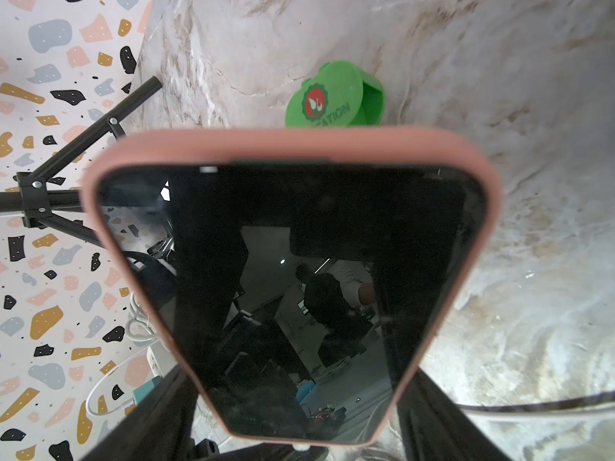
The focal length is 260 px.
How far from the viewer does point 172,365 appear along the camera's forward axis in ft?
1.523

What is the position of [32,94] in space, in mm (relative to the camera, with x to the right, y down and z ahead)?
(-438, -202, 392)

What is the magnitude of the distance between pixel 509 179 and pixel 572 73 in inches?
1.83

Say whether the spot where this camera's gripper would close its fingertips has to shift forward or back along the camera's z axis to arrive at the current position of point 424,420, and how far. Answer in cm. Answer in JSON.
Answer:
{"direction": "back", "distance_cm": 1.7}

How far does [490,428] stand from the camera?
0.534ft

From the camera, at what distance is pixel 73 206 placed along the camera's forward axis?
0.333 m

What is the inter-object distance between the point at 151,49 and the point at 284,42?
28.0 centimetres

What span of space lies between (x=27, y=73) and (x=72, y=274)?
389mm

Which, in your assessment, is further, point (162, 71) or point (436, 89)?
point (162, 71)

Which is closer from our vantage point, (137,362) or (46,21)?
(46,21)

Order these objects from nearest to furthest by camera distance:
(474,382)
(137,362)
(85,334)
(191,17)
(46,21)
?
(474,382)
(191,17)
(46,21)
(85,334)
(137,362)

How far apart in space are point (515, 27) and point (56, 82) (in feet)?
1.904

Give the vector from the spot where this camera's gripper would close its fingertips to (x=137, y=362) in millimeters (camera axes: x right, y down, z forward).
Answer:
(-391, 234, 488)

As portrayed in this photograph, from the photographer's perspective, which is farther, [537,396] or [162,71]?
[162,71]

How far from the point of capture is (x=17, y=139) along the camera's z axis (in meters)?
0.437

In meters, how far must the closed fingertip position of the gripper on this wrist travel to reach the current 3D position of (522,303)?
0.128

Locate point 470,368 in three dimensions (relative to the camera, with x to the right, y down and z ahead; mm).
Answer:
(100, 80, 165)

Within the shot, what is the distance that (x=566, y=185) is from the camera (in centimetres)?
12.6

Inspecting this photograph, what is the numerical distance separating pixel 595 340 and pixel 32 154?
0.771 meters

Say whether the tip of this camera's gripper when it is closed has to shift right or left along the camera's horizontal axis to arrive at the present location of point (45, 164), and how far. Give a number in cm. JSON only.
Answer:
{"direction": "left", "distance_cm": 31.7}

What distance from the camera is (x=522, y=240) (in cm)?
14.0

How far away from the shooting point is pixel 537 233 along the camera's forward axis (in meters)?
0.135

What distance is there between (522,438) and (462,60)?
0.201m

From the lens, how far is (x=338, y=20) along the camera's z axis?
184 millimetres

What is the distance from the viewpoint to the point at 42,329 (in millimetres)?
505

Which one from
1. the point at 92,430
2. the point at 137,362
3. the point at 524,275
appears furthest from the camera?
the point at 137,362

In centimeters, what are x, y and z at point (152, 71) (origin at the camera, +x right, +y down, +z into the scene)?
(-23.1, -22.2, 37.5)
